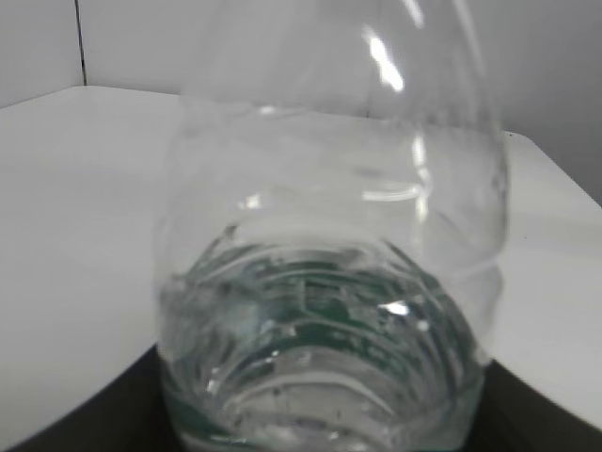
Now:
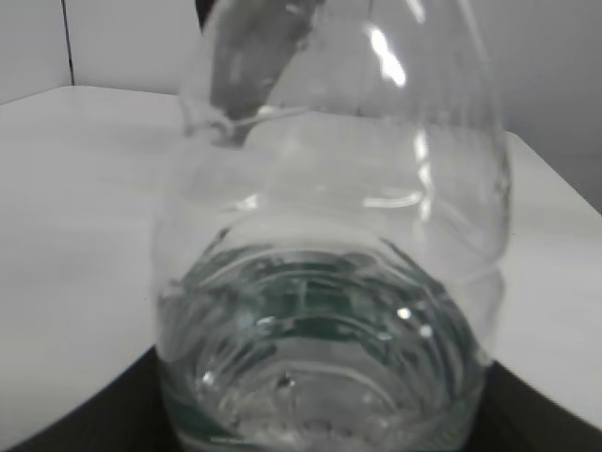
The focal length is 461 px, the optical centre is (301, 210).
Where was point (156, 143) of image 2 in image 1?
[166, 144]
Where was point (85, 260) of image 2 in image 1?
[93, 261]
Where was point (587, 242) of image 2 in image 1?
[598, 250]
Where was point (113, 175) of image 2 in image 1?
[122, 176]
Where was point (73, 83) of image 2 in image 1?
[85, 83]
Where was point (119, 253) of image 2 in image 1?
[128, 254]
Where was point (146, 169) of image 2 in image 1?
[155, 170]
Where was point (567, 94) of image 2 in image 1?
[580, 99]
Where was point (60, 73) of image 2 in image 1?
[72, 73]
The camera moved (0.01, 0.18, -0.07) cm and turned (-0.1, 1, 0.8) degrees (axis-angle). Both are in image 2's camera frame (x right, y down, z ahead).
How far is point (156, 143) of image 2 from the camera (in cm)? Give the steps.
Match in image 1: (166, 144)
Lens distortion: small
With the camera's turn undone = (166, 144) rotated by (0.1, -1, -0.8) degrees = (156, 145)
Disparity in y = 145 - 143 = 2 px, too small to triangulate
Estimated depth ≈ 42.7 cm
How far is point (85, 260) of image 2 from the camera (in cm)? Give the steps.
Match in image 1: (93, 261)
Lens distortion: small
With the camera's turn undone = (93, 261) rotated by (0.1, -1, -0.8) degrees = (84, 264)
Disparity in y = 264 - 260 = 4 px, too small to triangulate
Estimated depth ≈ 25.2 cm
